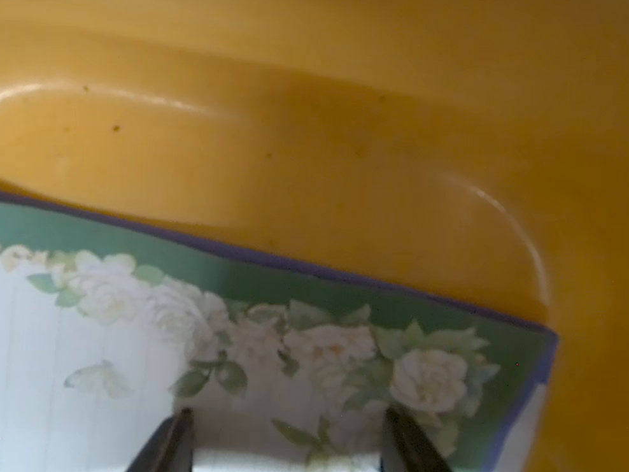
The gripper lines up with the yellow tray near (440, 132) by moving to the right.
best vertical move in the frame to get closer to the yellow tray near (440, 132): up
